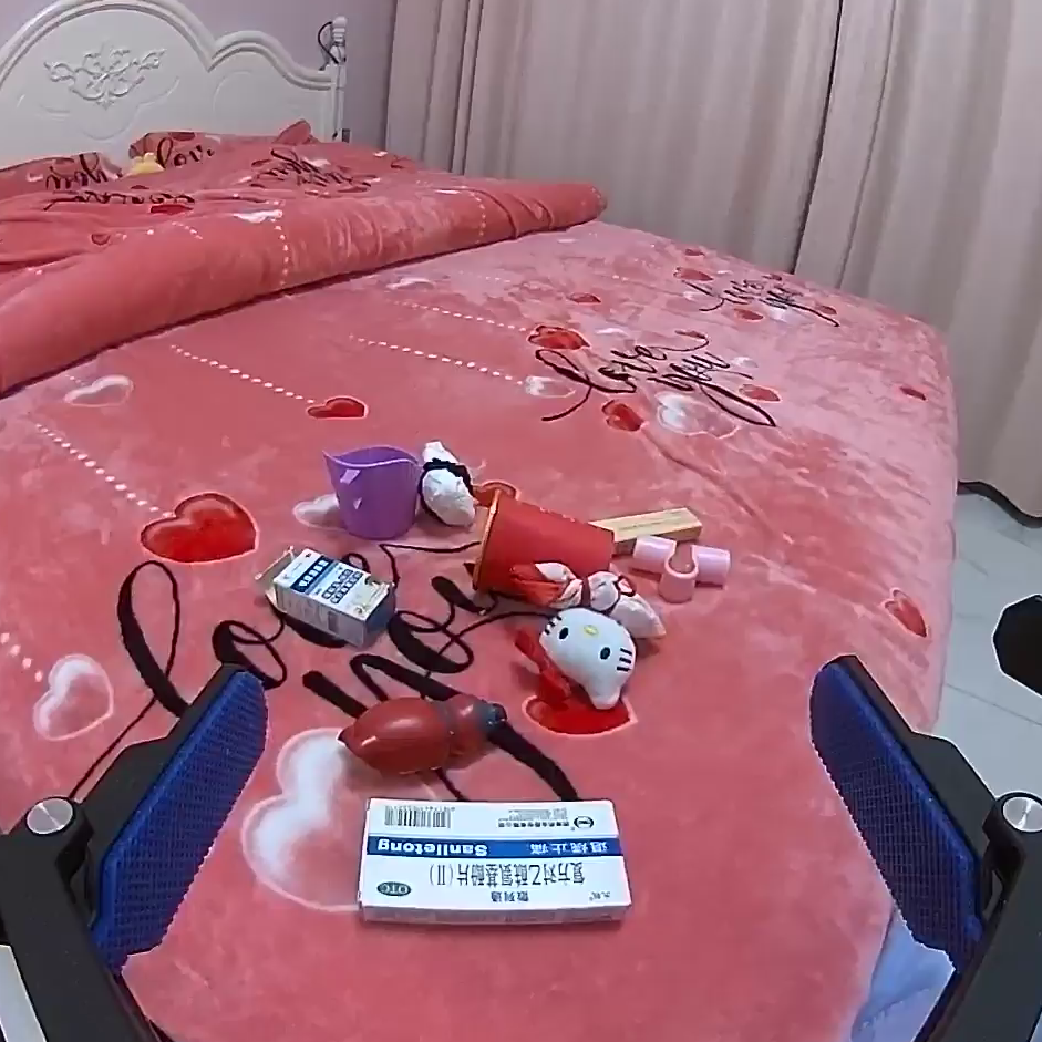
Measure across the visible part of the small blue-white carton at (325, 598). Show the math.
Physical size ~ 4.6 cm
Edge pixels: (310, 628), (346, 561)
Apparent size = sqrt((346 - 310)**2 + (628 - 561)**2) = 76 px
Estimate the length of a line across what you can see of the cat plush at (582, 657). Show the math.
Physical size ~ 6.1 cm
Edge pixels: (561, 612), (606, 709)
Apparent size = sqrt((606 - 561)**2 + (709 - 612)**2) = 107 px
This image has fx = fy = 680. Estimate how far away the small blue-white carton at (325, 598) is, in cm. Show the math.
Depth = focal length * physical size / apparent size = 680 * 4.6 / 76 = 41.2 cm
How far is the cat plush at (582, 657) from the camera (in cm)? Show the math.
Depth = focal length * physical size / apparent size = 680 * 6.1 / 107 = 38.8 cm
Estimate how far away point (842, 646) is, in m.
0.434
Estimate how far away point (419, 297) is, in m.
1.032
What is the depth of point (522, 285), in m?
1.149
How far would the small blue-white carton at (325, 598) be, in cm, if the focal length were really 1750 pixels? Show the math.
Depth = focal length * physical size / apparent size = 1750 * 4.6 / 76 = 105.9 cm
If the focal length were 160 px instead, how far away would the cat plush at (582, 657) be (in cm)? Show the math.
Depth = focal length * physical size / apparent size = 160 * 6.1 / 107 = 9.1 cm
